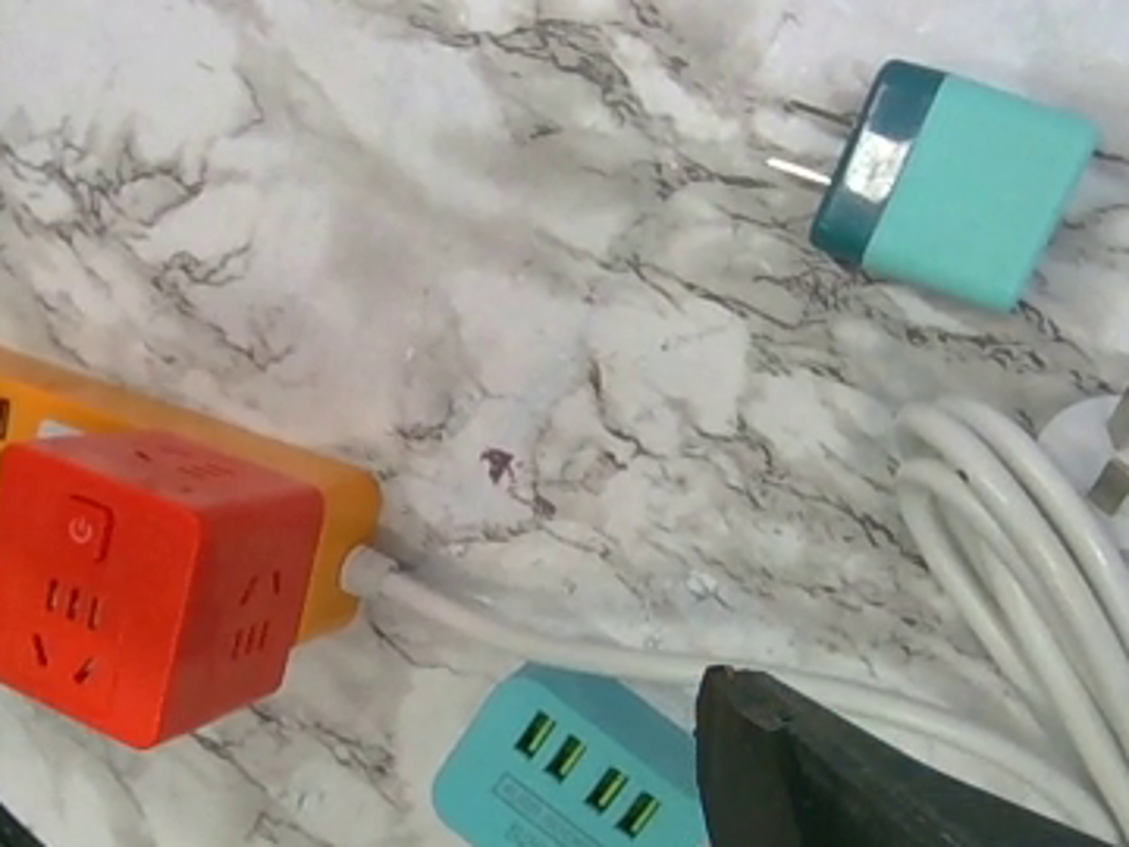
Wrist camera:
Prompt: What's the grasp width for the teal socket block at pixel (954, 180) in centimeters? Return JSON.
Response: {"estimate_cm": 4}

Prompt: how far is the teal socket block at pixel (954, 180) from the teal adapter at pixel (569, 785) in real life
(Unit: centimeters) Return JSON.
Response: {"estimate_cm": 16}

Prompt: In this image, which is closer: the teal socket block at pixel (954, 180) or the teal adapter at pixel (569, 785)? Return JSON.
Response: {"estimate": "teal socket block"}

